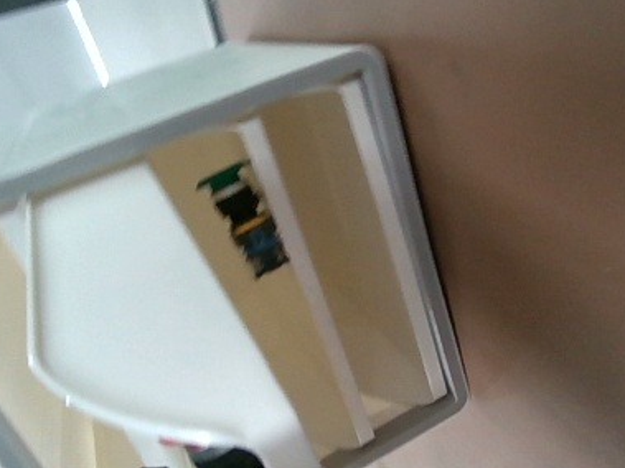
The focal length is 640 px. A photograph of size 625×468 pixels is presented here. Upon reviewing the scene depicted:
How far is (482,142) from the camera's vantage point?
0.32 meters

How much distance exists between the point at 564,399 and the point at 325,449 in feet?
0.66

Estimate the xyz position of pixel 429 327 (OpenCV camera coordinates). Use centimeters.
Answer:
(8.5, 6.8, 45.4)

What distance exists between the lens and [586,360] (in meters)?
0.30

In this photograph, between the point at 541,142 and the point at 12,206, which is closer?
the point at 541,142

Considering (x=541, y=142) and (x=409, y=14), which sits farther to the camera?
(x=409, y=14)

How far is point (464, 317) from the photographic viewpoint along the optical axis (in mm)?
432

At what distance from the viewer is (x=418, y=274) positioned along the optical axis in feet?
1.43

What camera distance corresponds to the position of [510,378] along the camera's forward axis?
1.302ft

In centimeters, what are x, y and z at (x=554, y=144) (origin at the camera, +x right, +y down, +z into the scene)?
(10.2, -3.8, 26.1)

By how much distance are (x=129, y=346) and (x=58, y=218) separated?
10.4 cm

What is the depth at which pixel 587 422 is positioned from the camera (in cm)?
32.1

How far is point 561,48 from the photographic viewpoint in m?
0.24

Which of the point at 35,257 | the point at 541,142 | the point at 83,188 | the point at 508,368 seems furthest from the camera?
the point at 508,368

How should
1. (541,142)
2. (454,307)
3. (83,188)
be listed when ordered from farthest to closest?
(454,307), (83,188), (541,142)

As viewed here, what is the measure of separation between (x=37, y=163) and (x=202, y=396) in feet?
0.58

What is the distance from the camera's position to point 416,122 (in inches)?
15.23

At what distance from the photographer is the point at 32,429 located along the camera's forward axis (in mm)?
404

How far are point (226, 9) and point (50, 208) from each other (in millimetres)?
488

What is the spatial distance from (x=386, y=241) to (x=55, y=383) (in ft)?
0.81

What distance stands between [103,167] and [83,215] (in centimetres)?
3.9

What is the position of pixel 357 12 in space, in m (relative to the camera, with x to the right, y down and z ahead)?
(0.029, -0.140, 0.409)

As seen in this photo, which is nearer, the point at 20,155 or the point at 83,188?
the point at 83,188
